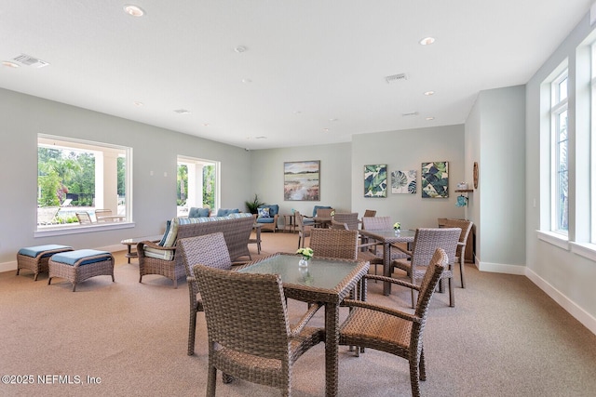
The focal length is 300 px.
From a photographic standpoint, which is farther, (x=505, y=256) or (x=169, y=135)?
(x=169, y=135)

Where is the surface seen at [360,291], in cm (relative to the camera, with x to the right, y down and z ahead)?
(51, 75, 246)

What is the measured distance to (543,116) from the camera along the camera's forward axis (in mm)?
4023

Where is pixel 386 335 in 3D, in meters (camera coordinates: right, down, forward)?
(0.50, 0.78, 1.74)

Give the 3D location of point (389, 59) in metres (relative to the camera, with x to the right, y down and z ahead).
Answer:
(1.12, -1.71, 3.73)

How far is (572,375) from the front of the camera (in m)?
2.09

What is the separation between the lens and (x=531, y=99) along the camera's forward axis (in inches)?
172

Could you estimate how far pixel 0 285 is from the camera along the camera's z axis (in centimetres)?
407

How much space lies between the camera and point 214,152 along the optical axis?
9188mm

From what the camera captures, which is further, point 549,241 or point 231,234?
point 231,234

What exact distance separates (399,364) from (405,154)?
6394 mm

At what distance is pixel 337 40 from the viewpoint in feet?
10.8

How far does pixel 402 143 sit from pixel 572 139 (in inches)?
188

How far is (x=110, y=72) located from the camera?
13.4 ft

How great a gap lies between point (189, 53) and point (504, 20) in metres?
3.32

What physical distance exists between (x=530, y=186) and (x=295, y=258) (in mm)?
3876

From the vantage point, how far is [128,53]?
3549mm

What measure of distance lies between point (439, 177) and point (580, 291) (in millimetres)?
4720

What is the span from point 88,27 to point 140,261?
2.90m

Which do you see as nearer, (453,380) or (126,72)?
(453,380)

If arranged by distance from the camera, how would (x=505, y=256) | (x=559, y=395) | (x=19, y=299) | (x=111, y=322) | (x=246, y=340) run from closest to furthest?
(x=246, y=340)
(x=559, y=395)
(x=111, y=322)
(x=19, y=299)
(x=505, y=256)

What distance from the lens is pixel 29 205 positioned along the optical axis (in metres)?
5.13

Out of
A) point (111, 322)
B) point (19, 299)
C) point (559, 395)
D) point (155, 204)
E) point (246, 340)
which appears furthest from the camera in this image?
point (155, 204)
